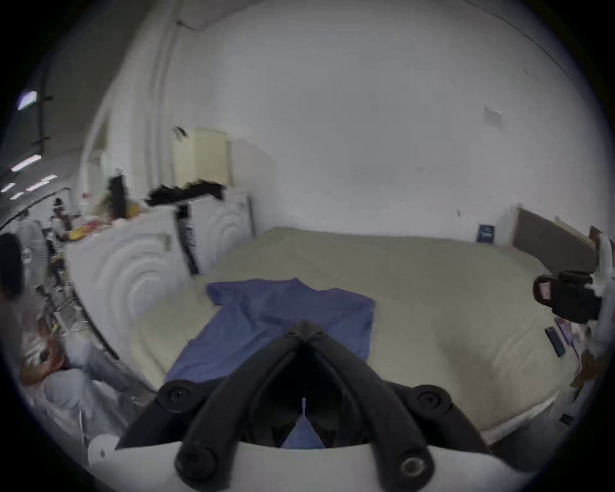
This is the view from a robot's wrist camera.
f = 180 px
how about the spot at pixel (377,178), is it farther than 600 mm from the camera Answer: yes
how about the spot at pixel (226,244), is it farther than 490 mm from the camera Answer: yes
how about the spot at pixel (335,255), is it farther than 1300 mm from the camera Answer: no
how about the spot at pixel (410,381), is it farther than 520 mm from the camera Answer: no
